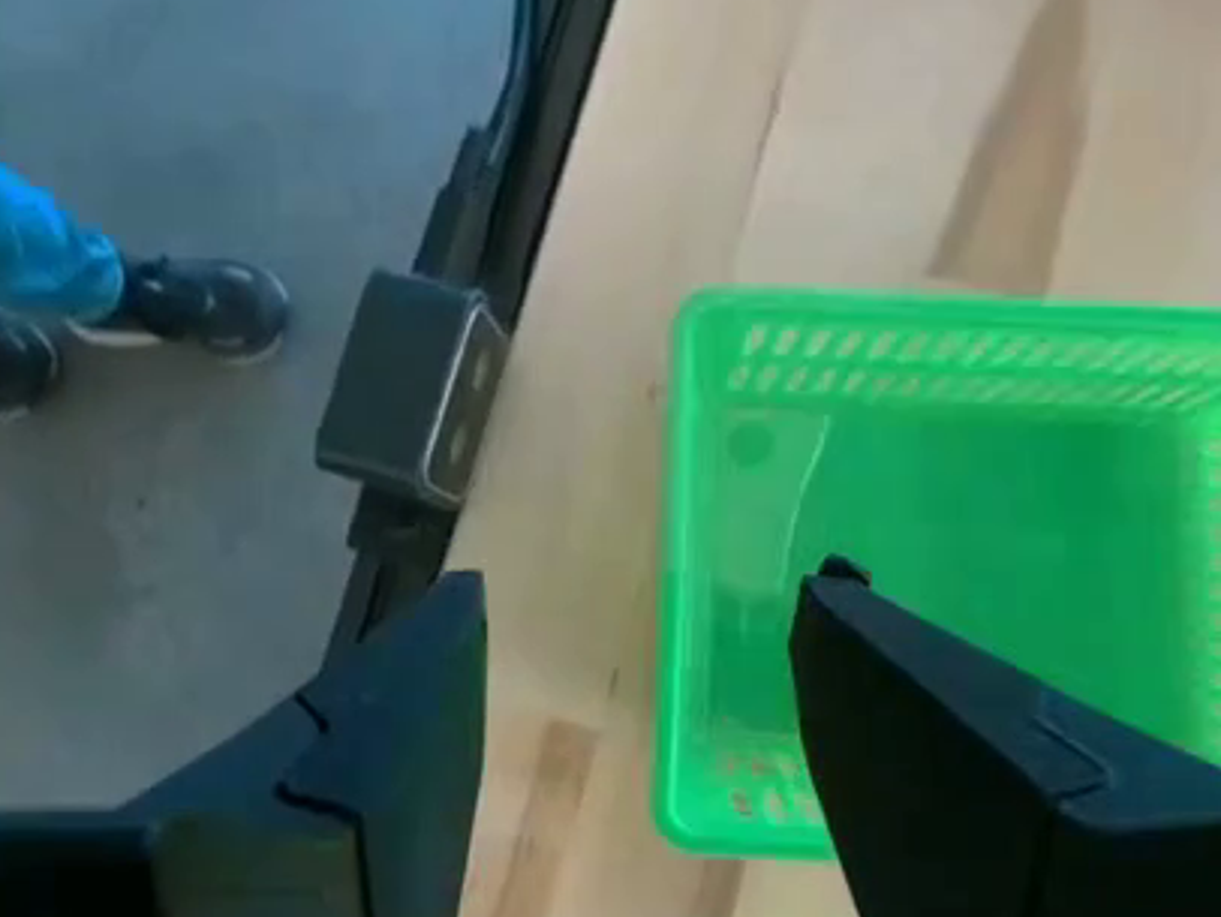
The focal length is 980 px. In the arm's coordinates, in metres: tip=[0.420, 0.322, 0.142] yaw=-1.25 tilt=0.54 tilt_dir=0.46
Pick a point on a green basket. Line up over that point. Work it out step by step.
Green basket: pixel (1120, 482)
Going straight down, the gripper lands at: (635, 613)
Gap right in the image ≈ 0.126 m
Gap up in the image ≈ 0.034 m
Image right, in the arm's axes = (cos(yaw), sin(yaw)) = (cos(-1.25), sin(-1.25)) = (0.315, -0.949)
Image up, in the arm's axes = (-sin(yaw), cos(yaw)) = (0.949, 0.315)
Move = gap right × image right + gap up × image up = 0.126 × (0.315, -0.949) + 0.034 × (0.949, 0.315) = (0.072, -0.109) m
Target = tip + move = (0.420, 0.322) + (0.072, -0.109) = (0.492, 0.213) m
Distance to move = √(0.072² + (-0.109)²) = 0.131 m
Lined up before the move (within 0.02 m)? 0.131 ≥ 0.02, so no
